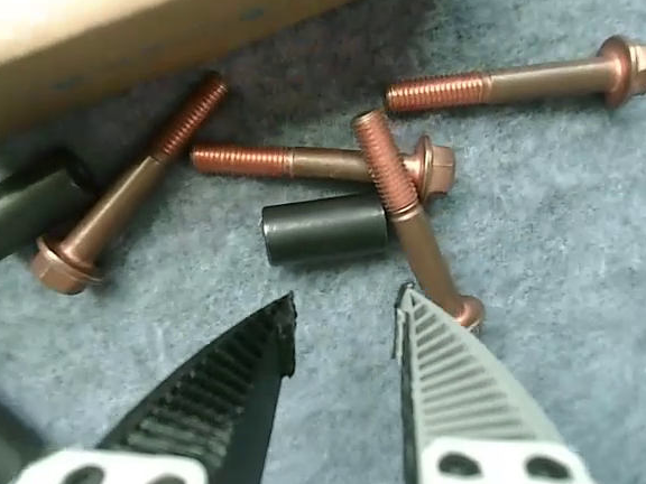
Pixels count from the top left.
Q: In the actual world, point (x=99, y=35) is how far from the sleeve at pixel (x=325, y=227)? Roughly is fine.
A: roughly 7 centimetres
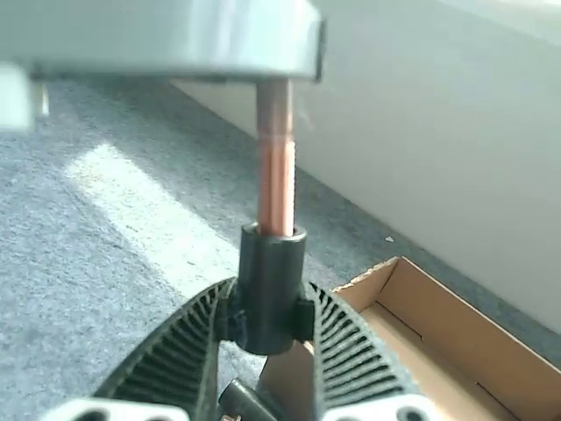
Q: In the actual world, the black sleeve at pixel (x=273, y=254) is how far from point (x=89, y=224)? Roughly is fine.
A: roughly 27 centimetres
